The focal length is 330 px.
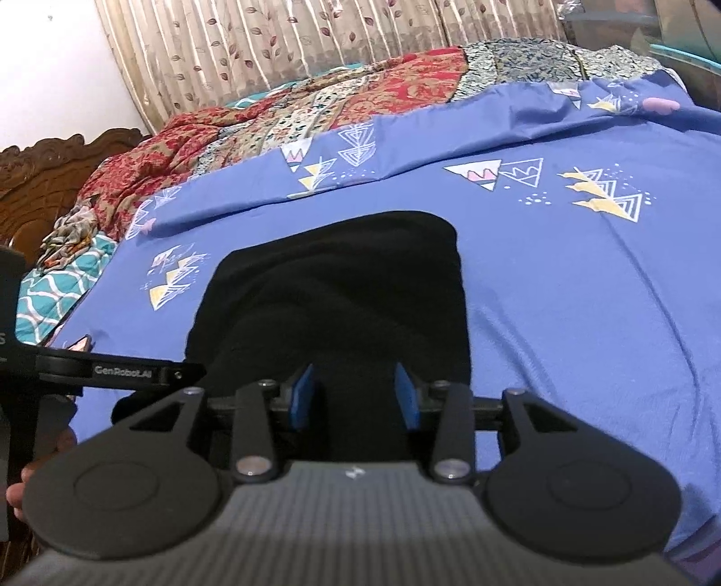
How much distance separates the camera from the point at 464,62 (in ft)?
2.265

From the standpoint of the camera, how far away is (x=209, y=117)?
109.1 cm

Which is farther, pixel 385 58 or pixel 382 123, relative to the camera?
pixel 385 58

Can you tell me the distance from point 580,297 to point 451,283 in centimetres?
10.1

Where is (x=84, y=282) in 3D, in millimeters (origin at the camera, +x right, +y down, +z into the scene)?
(-711, -18, 678)

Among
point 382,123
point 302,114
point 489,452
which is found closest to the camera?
point 489,452

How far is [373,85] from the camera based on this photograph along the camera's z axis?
692 millimetres

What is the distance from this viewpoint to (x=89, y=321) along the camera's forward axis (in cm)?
49.7

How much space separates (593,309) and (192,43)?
1.697 metres

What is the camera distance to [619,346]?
0.162 metres

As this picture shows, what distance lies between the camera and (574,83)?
1.512ft

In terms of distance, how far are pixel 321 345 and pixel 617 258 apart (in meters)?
0.243

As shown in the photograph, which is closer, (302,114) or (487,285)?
(487,285)

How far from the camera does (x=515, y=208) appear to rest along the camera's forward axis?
321mm

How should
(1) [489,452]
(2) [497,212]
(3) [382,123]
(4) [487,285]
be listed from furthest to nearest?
1. (3) [382,123]
2. (2) [497,212]
3. (4) [487,285]
4. (1) [489,452]

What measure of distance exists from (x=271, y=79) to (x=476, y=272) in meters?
1.350

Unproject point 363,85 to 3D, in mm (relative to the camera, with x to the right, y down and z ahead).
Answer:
(26, -506, 723)

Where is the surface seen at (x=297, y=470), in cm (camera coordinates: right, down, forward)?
(-1.0, 3.3, 5.5)

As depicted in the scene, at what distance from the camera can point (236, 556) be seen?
0.112 ft

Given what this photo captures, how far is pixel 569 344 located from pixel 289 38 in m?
1.430

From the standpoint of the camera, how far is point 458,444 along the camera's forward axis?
0.062m

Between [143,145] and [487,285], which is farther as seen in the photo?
[143,145]

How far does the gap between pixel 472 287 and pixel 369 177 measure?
33.5 cm
